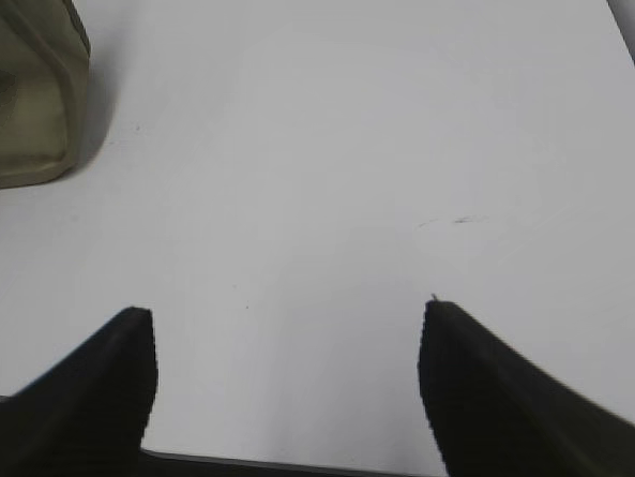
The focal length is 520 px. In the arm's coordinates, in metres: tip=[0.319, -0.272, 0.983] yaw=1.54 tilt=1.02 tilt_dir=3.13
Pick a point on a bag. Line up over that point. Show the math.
Bag: at (19, 53)
Going straight down, the gripper lands at: (299, 474)
Error right in the image: about -0.166 m
Error up in the image: about 0.236 m
Image right, in the arm's axes = (cos(yaw), sin(yaw)) = (cos(1.54), sin(1.54)) = (0.031, 1.000)
Image up, in the arm's axes = (-sin(yaw), cos(yaw)) = (-1.000, 0.031)
Move = error right * image right + error up * image up = -0.166 * (0.031, 1.000) + 0.236 * (-1.000, 0.031) = (-0.241, -0.159) m
New position = tip + move = (0.319, -0.272) + (-0.241, -0.159) = (0.078, -0.431) m
Length of the move = sqrt((-0.241)^2 + (-0.159)^2) = 0.289 m
Already lined up (within 0.02 m)? 0.289 >= 0.02, so no
